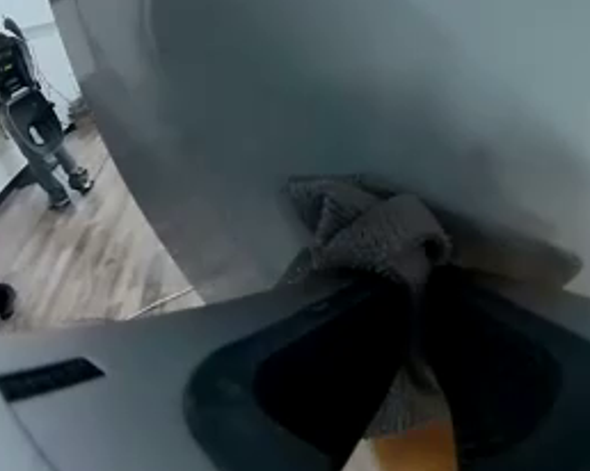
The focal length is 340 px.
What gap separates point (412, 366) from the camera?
0.123 m

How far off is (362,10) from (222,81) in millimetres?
56

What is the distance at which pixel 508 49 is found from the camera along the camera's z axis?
60 mm

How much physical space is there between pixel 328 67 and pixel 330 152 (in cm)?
3.4

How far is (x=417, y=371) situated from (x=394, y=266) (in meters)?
0.045

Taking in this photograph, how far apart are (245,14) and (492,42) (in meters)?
0.070

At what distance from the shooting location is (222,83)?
0.365 ft

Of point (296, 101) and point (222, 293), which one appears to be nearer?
point (296, 101)

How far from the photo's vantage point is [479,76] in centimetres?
6.8

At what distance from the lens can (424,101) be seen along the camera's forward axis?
0.261ft

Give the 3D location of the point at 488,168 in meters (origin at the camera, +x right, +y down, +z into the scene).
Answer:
(0.051, -0.016, 0.083)

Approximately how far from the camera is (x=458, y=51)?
66 mm

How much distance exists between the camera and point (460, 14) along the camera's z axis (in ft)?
0.196

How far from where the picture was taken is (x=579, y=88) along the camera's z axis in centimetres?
5.7

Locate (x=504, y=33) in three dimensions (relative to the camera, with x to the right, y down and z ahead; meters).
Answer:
(0.045, -0.043, 0.058)

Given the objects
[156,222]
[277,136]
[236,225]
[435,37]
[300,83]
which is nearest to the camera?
[435,37]

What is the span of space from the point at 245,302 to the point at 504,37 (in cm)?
9.1

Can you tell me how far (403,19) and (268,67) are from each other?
44mm

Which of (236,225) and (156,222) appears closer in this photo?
(236,225)

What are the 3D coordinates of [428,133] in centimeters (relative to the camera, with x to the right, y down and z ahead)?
(3.5, -2.6, 8.5)

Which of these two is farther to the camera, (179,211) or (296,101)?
(179,211)

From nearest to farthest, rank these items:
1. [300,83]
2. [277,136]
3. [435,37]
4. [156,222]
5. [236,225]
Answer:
1. [435,37]
2. [300,83]
3. [277,136]
4. [236,225]
5. [156,222]

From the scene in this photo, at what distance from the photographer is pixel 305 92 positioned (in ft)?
0.316
